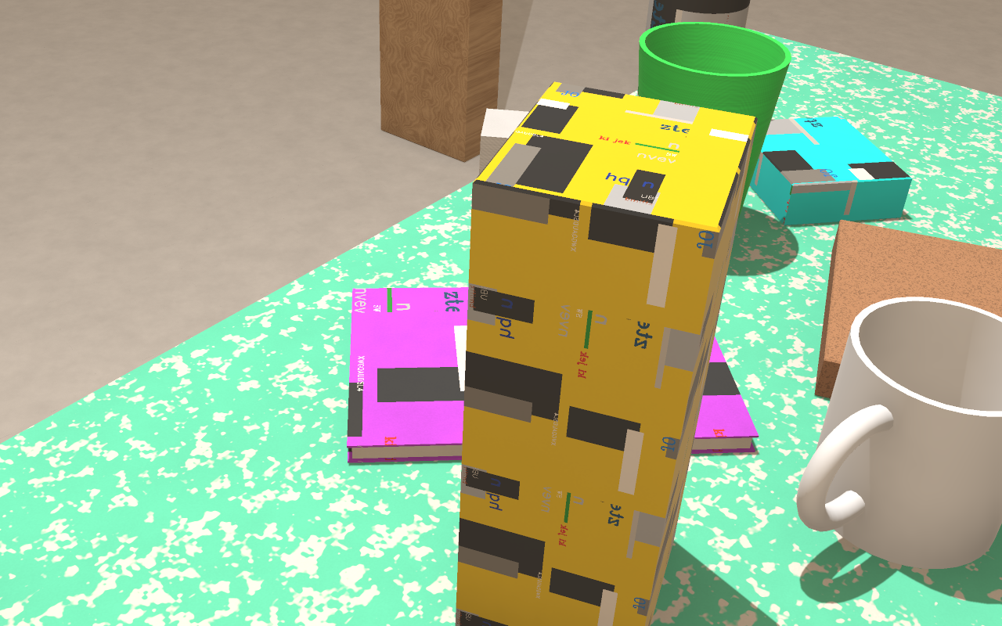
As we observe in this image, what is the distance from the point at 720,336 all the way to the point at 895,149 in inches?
11.08

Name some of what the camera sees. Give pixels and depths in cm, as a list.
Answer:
- mug (914, 440): 38.3 cm

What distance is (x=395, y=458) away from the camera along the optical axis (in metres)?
0.45

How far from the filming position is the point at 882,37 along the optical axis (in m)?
3.57

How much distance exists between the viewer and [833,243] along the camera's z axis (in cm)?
61.8

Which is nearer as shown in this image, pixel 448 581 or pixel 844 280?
pixel 448 581

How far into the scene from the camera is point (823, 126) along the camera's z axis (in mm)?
687

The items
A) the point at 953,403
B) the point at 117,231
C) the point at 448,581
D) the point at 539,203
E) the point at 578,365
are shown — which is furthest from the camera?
the point at 117,231

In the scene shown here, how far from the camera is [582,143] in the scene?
0.30 meters

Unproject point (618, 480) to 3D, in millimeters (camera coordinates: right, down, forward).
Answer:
(34, 49, 312)

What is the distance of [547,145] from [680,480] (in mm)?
130

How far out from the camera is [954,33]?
3.65 m

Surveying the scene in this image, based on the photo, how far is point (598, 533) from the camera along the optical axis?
0.33 meters

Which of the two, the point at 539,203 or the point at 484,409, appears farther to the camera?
the point at 484,409

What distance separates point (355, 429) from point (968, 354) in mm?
253

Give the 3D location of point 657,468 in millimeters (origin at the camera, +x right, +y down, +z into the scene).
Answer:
(45, 44, 305)

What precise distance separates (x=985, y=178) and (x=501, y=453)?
20.08 inches

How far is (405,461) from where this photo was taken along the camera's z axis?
447mm
